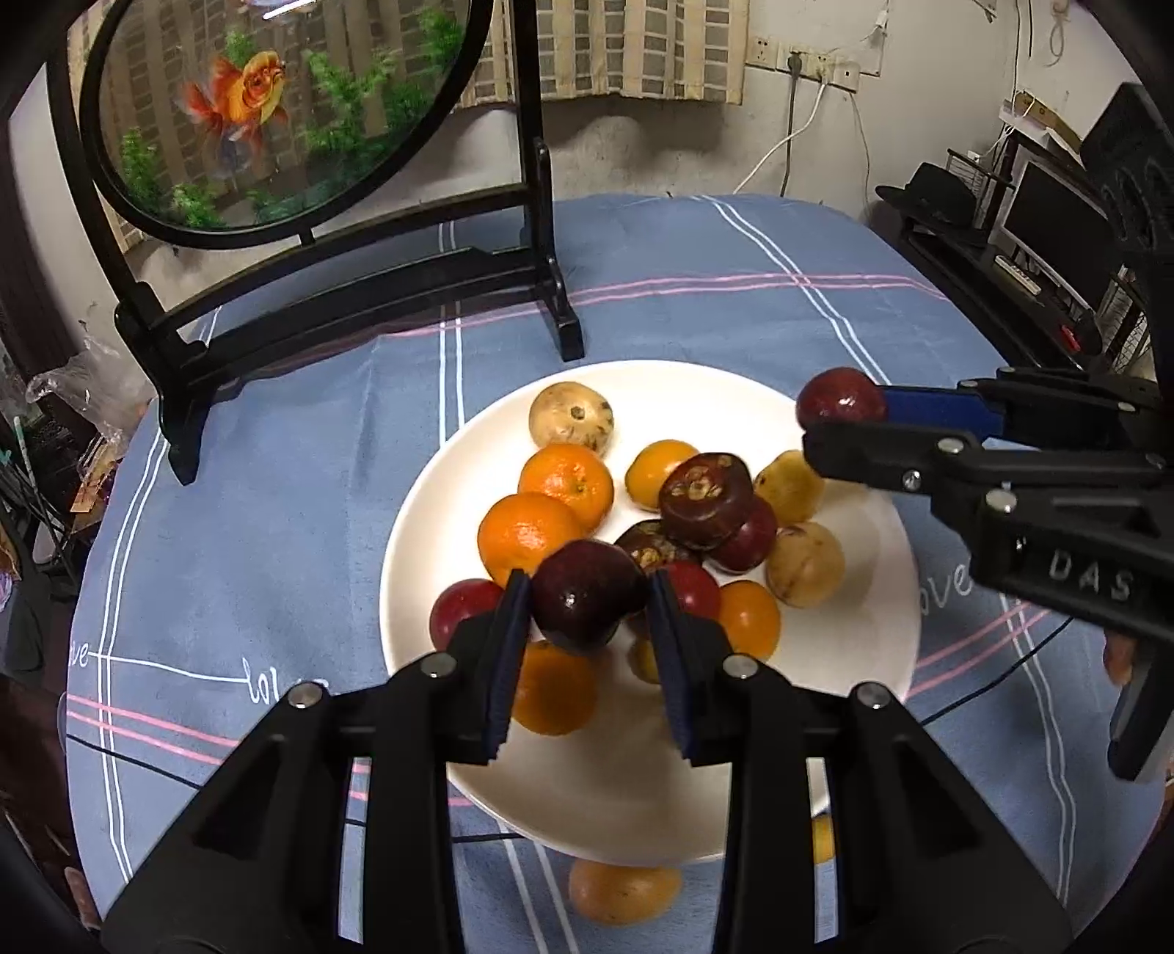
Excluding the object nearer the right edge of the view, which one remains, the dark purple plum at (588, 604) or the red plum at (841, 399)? the dark purple plum
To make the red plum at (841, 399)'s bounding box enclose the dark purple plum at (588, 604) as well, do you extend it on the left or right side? left
